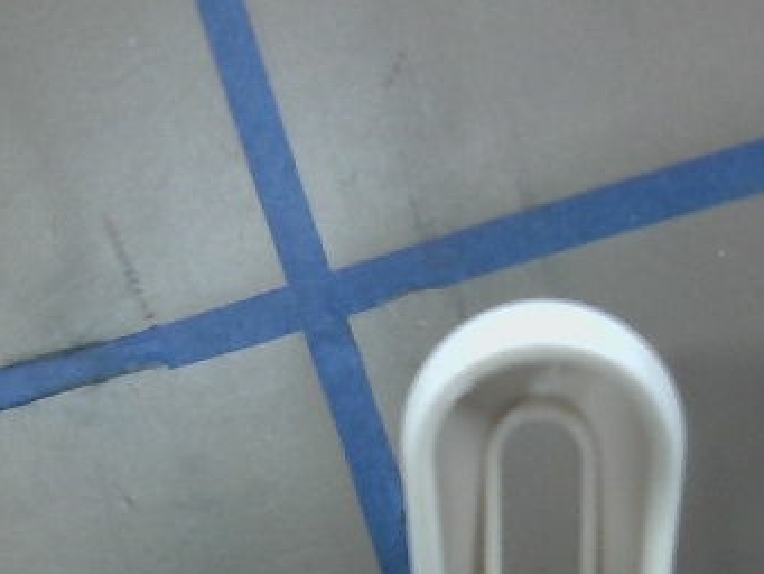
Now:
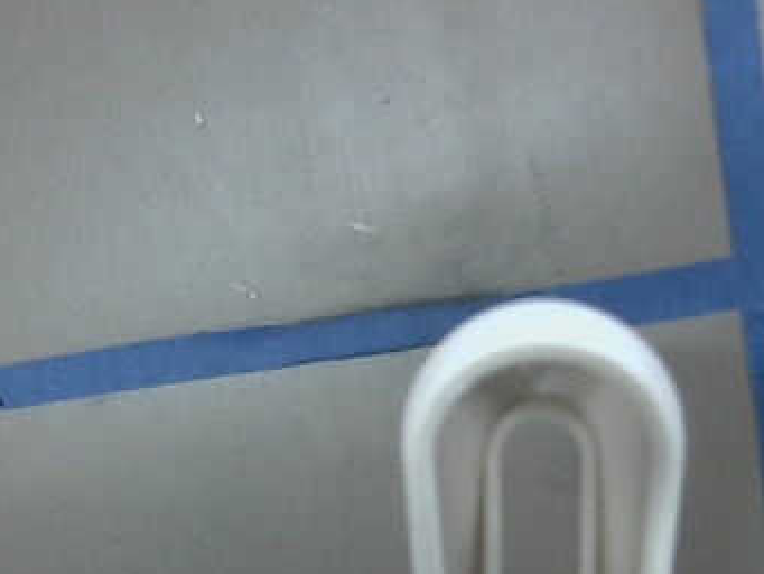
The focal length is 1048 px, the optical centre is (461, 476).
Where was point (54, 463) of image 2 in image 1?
out of view
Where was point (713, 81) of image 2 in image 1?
[242, 136]
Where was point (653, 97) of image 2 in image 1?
[196, 155]
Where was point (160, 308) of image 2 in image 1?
out of view
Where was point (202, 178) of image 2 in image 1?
out of view
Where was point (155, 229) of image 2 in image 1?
out of view
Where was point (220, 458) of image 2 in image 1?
out of view
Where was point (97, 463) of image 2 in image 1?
out of view
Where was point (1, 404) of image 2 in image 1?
out of view
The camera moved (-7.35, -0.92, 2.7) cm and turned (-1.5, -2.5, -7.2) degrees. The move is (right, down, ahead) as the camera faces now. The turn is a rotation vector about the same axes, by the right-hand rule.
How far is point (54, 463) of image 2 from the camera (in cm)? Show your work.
In image 1: out of view, so can't triangulate
Depth ≈ 24.1 cm
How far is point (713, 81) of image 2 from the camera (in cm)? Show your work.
In image 1: (242, 136)
Lens distortion: small
Corrected for the turn = (242, 136) rotated by (1.5, 2.5, 7.2) degrees = (333, 86)
Parallax in x = 333 - 713 = -380 px
Pixels from centre = 333 - 461 = -128 px
Depth = (focal length · move right - pixels from centre · move ahead) / parallax = (1048 · (-7.35) - (-128) · 2.7) / (-380) = (-7702.8 - (-345.6)) / (-380) = -7357.2 / (-380) = 19.4 cm
